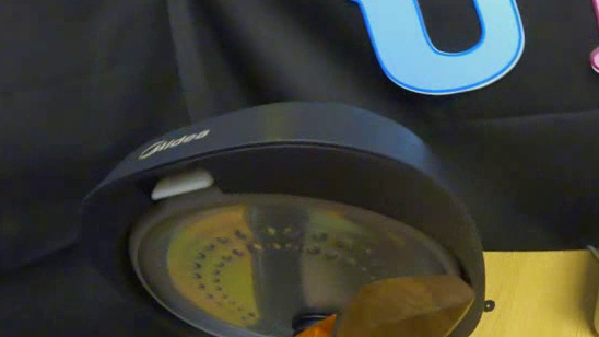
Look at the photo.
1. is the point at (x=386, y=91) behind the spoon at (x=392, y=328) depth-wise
Yes
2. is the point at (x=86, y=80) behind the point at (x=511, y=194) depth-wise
Yes
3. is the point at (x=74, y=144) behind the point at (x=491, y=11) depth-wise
Yes
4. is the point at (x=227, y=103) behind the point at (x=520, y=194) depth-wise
Yes
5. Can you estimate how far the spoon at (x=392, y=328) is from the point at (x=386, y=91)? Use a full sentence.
Going straight from the point at (x=386, y=91) to the spoon at (x=392, y=328) covers 626 mm.
